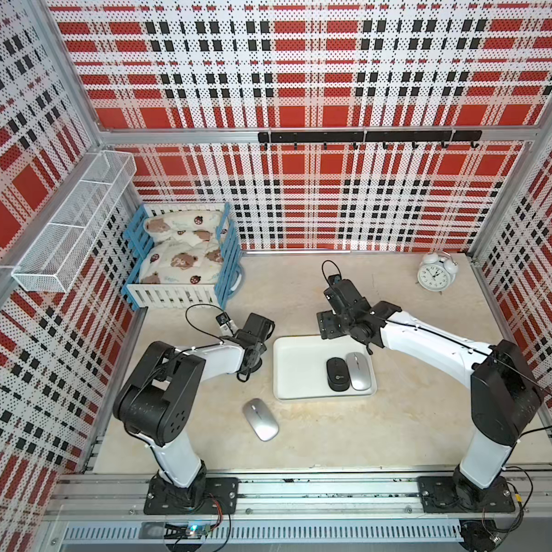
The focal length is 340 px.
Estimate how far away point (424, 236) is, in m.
1.233
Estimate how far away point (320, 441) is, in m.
0.833
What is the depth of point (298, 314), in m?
1.096
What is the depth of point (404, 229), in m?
1.217
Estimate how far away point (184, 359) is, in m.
0.534
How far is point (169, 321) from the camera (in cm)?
106.4
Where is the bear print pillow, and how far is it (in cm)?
(202, 226), 109.5 cm
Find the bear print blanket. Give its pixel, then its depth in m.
(165, 261), 1.088 m
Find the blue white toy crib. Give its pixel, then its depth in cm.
(177, 255), 109.1 cm
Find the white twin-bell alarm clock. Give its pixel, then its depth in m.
(437, 273), 1.065 m
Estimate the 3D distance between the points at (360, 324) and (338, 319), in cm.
13.5
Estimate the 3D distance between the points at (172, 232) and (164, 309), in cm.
26.8
